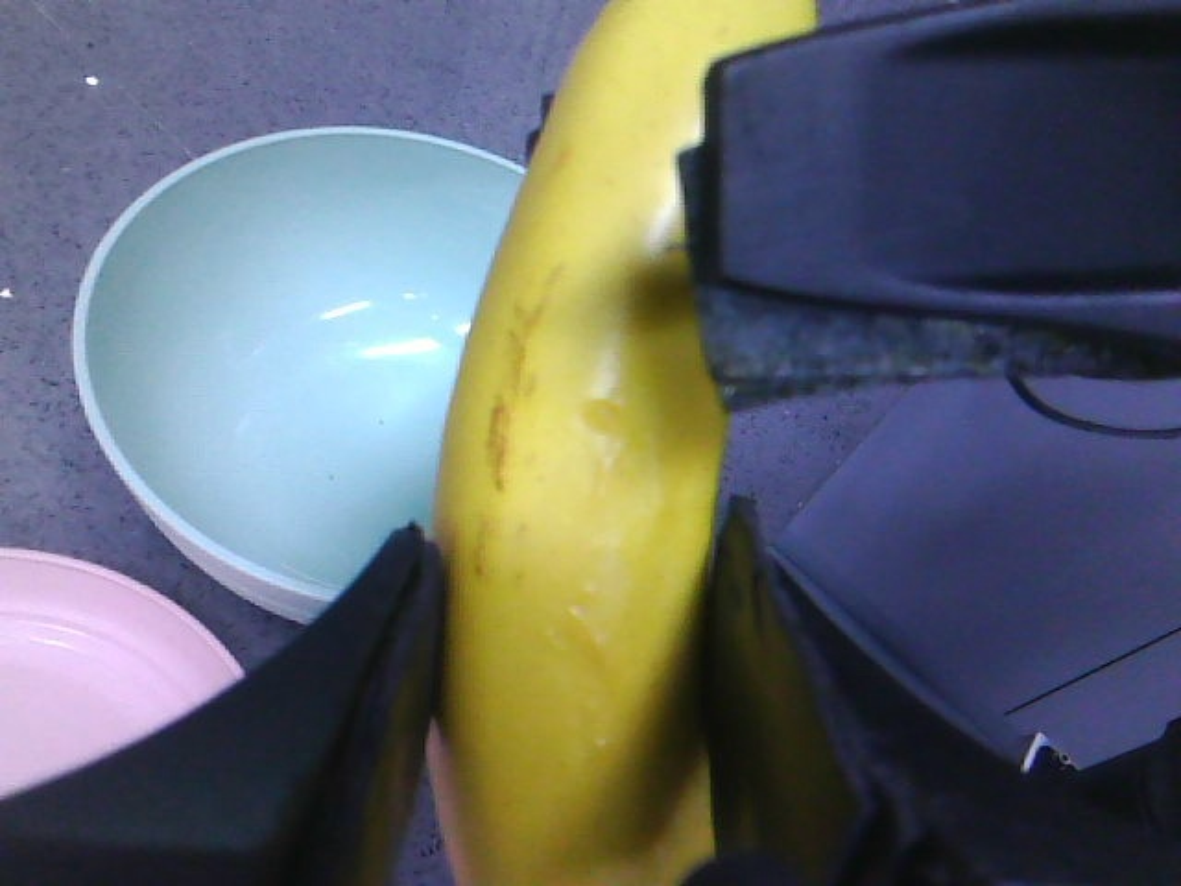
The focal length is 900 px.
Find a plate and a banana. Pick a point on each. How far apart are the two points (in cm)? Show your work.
Plate: at (104, 663), depth ≈ 29.6 cm
Banana: at (584, 442), depth ≈ 10.9 cm
Gap in the image plane ≈ 17.6 cm
Depth gap = 29.6 − 10.9 = 18.7 cm
Total distance = √(gap in the image plane² + depth gap²) = √(17.6² + 18.7²) = 25.7 cm
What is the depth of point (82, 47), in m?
0.48
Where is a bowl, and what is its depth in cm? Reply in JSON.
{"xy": [277, 305], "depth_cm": 37.4}
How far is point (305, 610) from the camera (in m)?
0.25
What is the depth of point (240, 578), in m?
0.24
